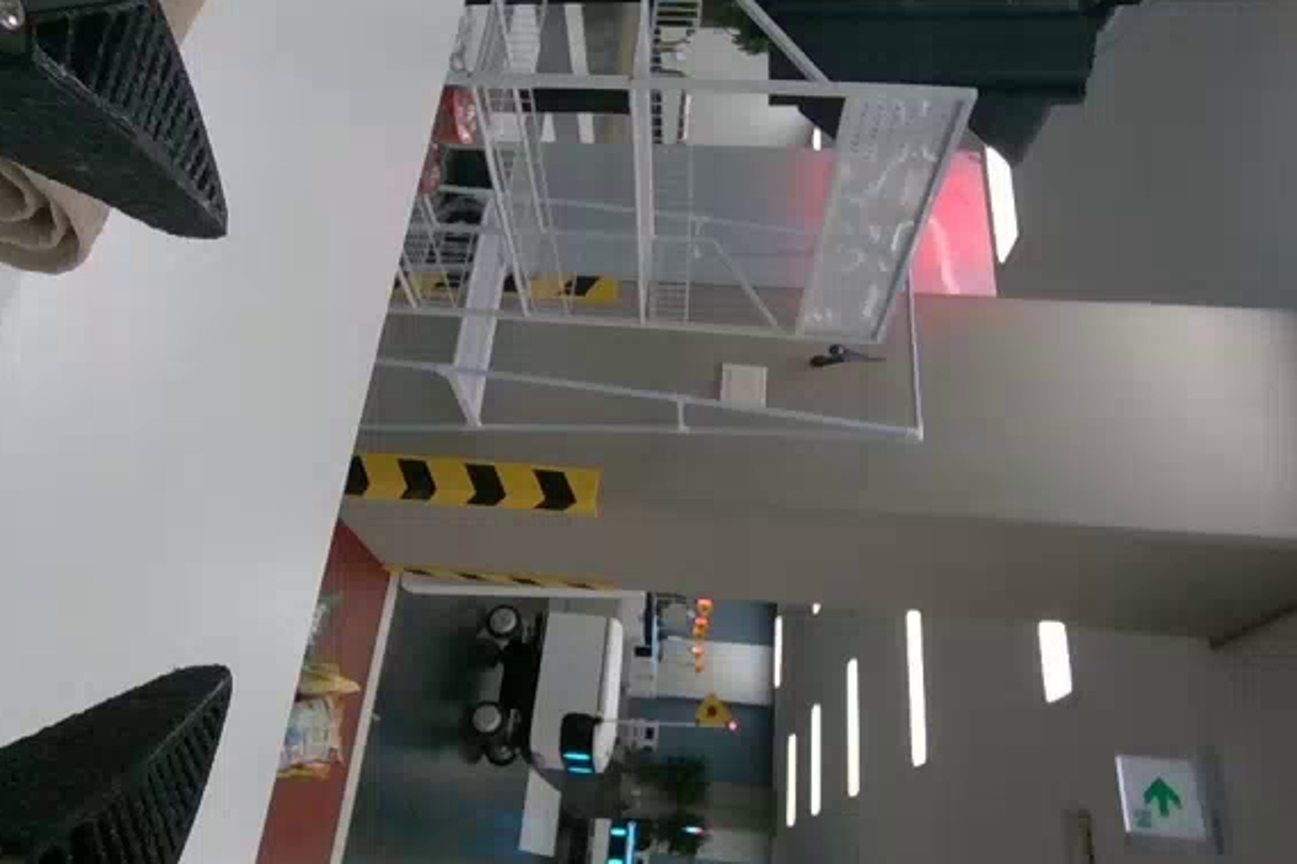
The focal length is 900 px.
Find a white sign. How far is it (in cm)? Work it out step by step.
Location: (1163, 805)
Opposite edges: (1122, 797), (1202, 797)
Apparent size = 1202 - 1122 = 80 px
True size ≈ 23.3 cm
Depth = focal length · true size / apparent size = 900 · 23.3 / 80 = 262.1 cm
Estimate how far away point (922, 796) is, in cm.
609.6
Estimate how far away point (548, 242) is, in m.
2.626
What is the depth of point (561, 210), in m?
2.603
